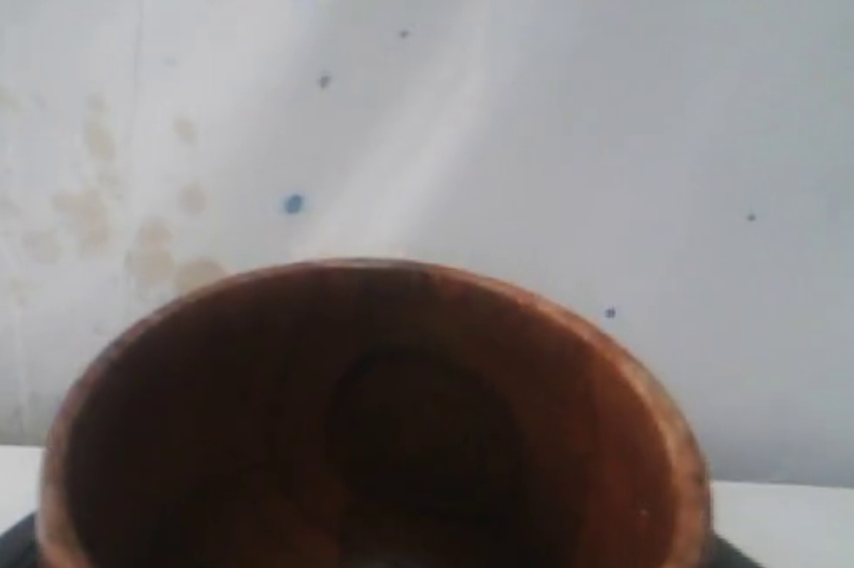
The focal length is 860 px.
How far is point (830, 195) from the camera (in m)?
0.469
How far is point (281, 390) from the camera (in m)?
0.117
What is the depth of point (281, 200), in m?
0.436
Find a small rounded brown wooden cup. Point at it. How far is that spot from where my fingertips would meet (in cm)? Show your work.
Where the fingertips would meet: at (359, 553), depth ≈ 12.0 cm
Small rounded brown wooden cup: at (320, 444), depth ≈ 12.2 cm
Forward = object depth − fingertip depth = 12.2 − 12.0 = 0.2 cm
Right of the fingertips ≈ -0.6 cm
Down from the fingertips ≈ -1.5 cm
Total distance = √(forward² + right² + down²) = √(0.2² + (-0.6)² + (-1.5)²) = 1.6 cm
